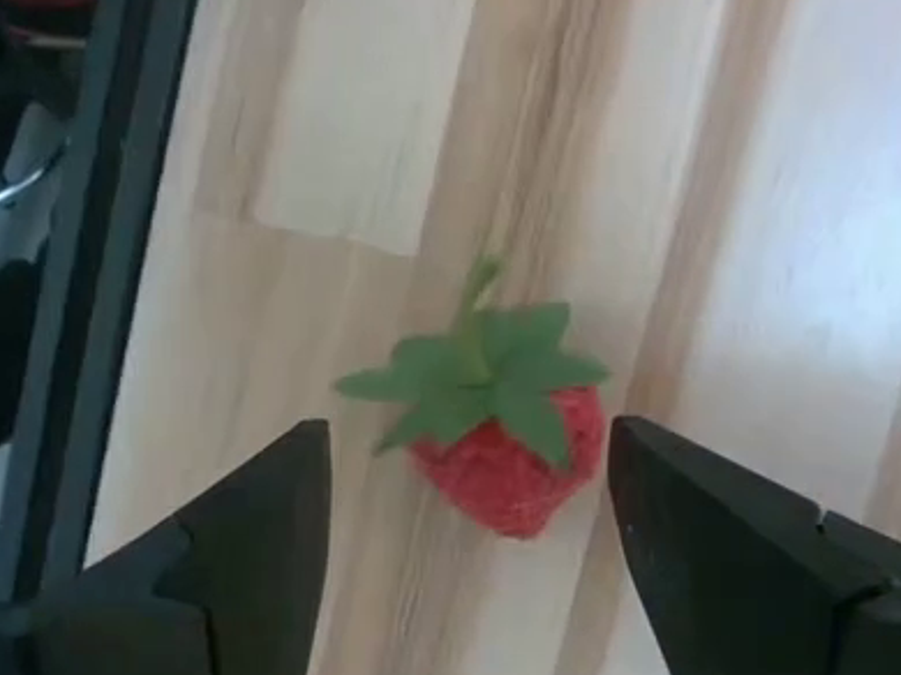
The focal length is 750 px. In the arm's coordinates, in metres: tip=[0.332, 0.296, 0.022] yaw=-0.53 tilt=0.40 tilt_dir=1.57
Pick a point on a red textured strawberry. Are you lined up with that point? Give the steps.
Red textured strawberry: pixel (502, 424)
Where the gripper would land: (476, 438)
Gap right in the picture ≈ 0.004 m
Gap up in the picture ≈ 0.003 m
Picture right, in the arm's axes = (cos(yaw), sin(yaw)) = (cos(-0.53), sin(-0.53)) = (0.863, -0.506)
Picture up, in the arm's axes = (-sin(yaw), cos(yaw)) = (0.506, 0.863)
Move = gap right · picture right + gap up · picture up = 0.004 · (0.863, -0.506) + 0.003 · (0.506, 0.863) = (0.005, 0.001) m
New position = tip + move = (0.332, 0.296) + (0.005, 0.001) = (0.337, 0.297) m
Length of the move = √(0.005² + 0.001²) = 0.005 m
Lined up (within 0.02 m)? 0.005 < 0.02, so yes
